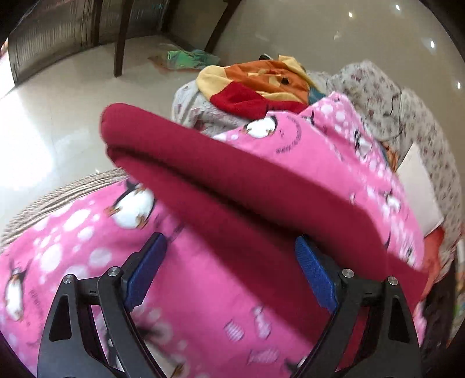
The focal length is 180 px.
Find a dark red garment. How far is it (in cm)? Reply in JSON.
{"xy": [249, 208], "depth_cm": 10.3}
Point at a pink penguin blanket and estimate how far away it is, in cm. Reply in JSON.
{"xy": [200, 317], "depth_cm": 8.0}
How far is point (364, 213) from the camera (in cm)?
9.1
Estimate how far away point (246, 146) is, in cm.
14.4
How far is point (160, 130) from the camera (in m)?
0.106
